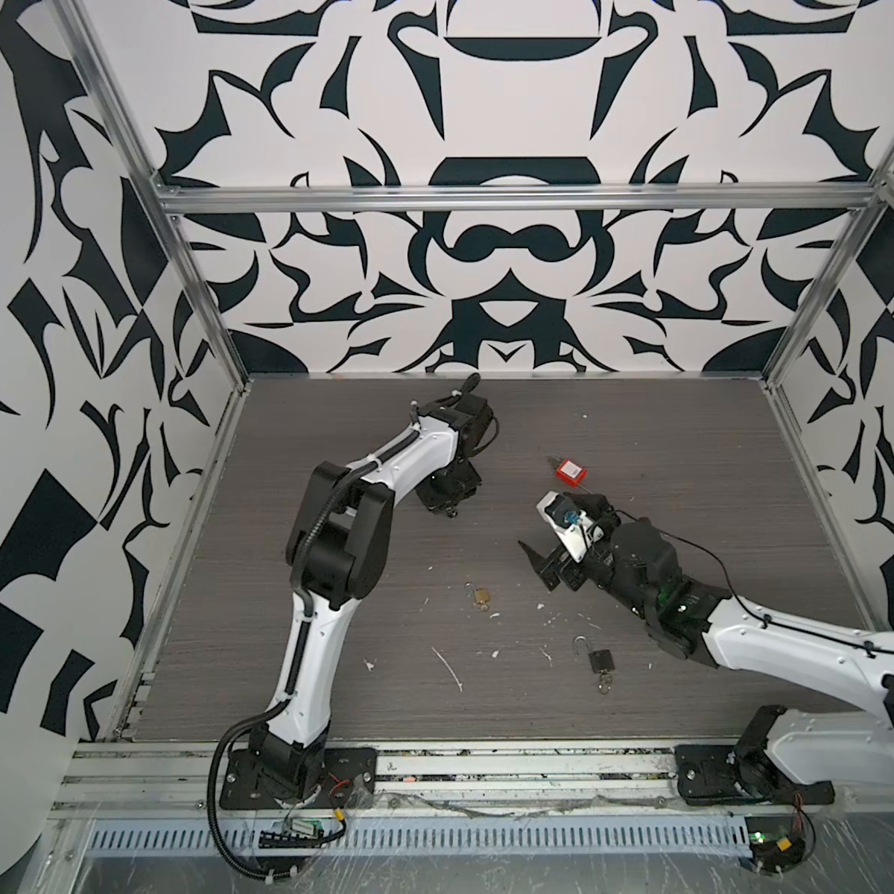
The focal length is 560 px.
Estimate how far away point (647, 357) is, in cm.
126.5
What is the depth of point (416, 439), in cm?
69.5
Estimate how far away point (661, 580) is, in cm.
62.7
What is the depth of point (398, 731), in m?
0.798
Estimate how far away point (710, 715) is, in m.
0.818
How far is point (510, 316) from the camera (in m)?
1.177
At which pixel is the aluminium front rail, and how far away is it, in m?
(409, 776), 0.763 m
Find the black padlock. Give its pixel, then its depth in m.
(603, 663), 0.851 m
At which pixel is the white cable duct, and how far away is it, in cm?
(717, 834), 72.1 cm
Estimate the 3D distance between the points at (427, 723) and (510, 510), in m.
0.377
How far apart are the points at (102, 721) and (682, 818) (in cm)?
82.9
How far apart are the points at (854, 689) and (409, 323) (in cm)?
95.3
